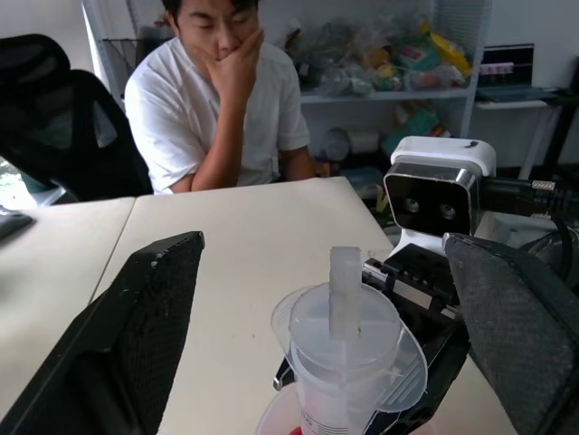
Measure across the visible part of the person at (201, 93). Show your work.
True span: about 43.6 cm
Opposite edges: (125, 102), (298, 82)
Span in pixels = sqrt((298 - 125)^2 + (102 - 82)^2) = 174 px
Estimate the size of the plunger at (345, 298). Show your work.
True span: about 2.9 cm
Opposite edges: (345, 246), (345, 341)
Span in pixels = 341 - 246 = 95 px
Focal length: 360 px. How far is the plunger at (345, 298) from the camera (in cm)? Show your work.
Distance from the camera = focal length * true span / span in pixels = 360 * 2.9 / 95 = 11.0 cm
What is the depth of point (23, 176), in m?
1.132
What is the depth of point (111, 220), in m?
0.572
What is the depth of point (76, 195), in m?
1.018
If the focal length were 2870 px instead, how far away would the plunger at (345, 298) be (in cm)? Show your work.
Distance from the camera = focal length * true span / span in pixels = 2870 * 2.9 / 95 = 87.6 cm
